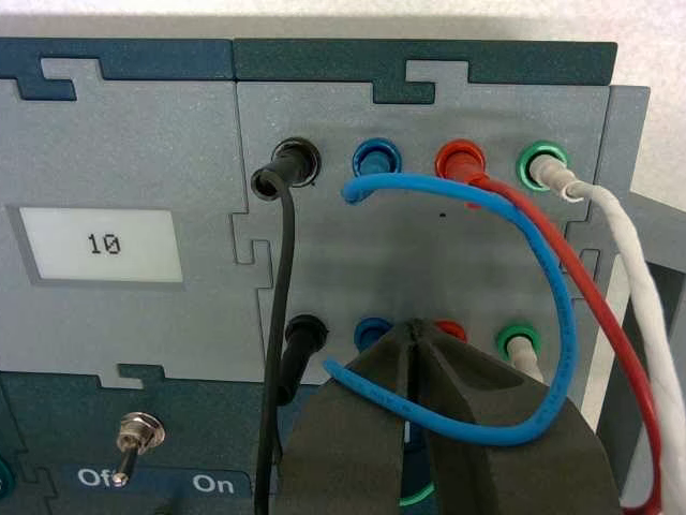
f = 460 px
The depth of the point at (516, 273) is 13.3 centimeters.
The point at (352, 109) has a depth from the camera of 12.0 centimeters.
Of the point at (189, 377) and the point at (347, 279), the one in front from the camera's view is the point at (347, 279).
